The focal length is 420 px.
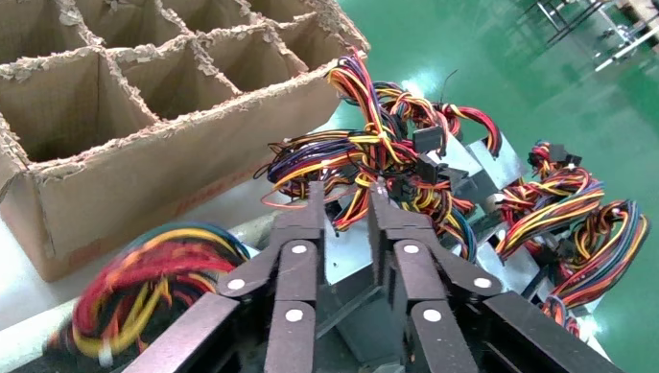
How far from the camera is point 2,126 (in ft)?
0.877

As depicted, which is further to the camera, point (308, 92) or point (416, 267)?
point (308, 92)

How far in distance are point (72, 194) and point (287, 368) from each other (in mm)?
290

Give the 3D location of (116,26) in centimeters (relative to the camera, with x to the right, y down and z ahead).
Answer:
(-21.6, -16.2, 41.8)

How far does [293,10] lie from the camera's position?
0.525 meters

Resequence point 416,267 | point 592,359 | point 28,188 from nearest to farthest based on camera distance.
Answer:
point 592,359, point 416,267, point 28,188

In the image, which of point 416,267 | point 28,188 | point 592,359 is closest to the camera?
point 592,359

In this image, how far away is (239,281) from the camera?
98mm

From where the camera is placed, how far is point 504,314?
8.7 centimetres

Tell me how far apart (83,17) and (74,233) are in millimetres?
204

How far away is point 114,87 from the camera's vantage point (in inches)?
13.99

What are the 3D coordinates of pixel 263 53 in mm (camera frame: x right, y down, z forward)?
(-75, -151, 475)

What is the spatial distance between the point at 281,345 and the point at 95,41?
0.365 m

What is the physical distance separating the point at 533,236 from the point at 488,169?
0.086 meters

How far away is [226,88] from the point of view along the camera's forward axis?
1.309 ft

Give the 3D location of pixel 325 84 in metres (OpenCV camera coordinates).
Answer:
(-0.005, -0.111, 0.458)

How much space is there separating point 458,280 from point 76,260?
434 mm

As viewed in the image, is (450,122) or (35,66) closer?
(35,66)

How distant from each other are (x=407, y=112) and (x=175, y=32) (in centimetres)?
26.3

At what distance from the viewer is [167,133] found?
32.4 centimetres

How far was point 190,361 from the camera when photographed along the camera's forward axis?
7.6 centimetres

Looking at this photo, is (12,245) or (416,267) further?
(12,245)

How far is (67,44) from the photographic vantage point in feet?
1.204
